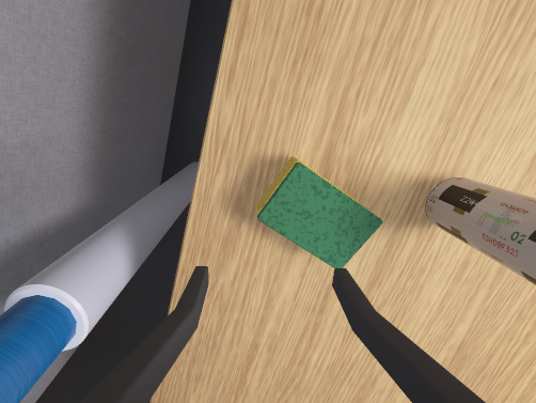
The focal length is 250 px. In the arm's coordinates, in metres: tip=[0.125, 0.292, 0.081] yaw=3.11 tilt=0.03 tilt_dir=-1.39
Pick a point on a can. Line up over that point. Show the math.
Can: pixel (498, 226)
Going straight down, the gripper lands at: (264, 208)
Offset right in the picture ~ 0.162 m
Offset up in the picture ~ 0.004 m
Picture right, in the arm's axes = (cos(yaw), sin(yaw)) = (cos(3.11), sin(3.11)) = (-1.000, 0.032)
Picture up, in the arm's axes = (-sin(yaw), cos(yaw)) = (-0.032, -1.000)
Move = offset right * picture right + offset up * picture up = 0.162 * (-1.000, 0.032) + 0.004 * (-0.032, -1.000) = (-0.162, 0.001) m
New position = tip + move = (0.125, 0.292) + (-0.162, 0.001) = (-0.037, 0.293) m
Length of the move = sqrt((-0.162)**2 + 0.001**2) = 0.162 m
Lined up before moving (within 0.02 m)? 0.162 >= 0.02, so no
